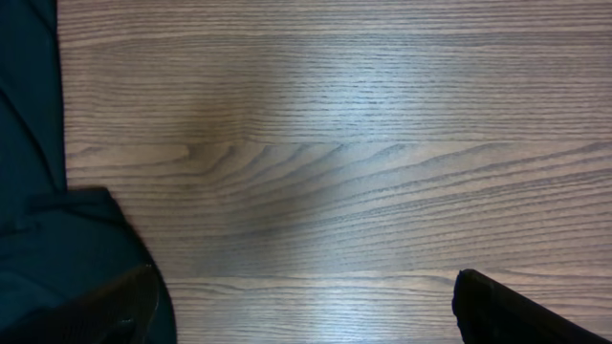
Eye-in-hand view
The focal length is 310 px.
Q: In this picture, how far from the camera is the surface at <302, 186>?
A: About 27.4 centimetres
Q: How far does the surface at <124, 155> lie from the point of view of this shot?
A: About 26.6 centimetres
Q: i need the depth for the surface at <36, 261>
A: About 26.4 centimetres
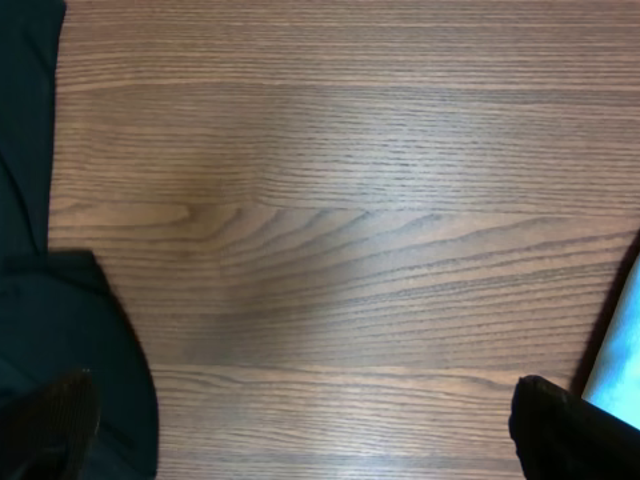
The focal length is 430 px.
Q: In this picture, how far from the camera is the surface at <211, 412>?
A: About 33.5 centimetres
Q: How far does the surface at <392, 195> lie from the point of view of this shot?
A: About 32.2 centimetres
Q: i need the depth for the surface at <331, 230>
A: About 32.4 centimetres
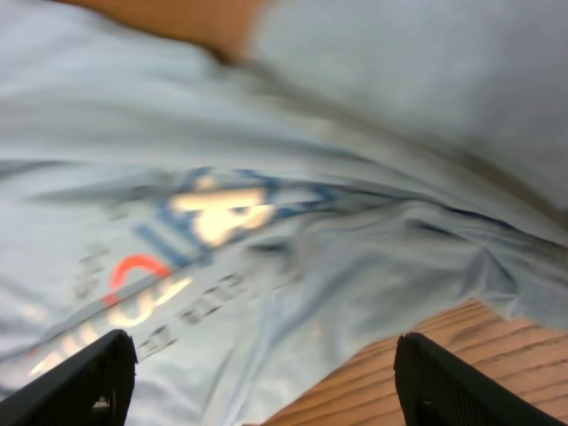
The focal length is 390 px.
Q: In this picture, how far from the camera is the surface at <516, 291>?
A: About 18.0 centimetres
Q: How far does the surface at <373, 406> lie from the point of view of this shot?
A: About 23.3 centimetres
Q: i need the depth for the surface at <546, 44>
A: About 14.7 centimetres
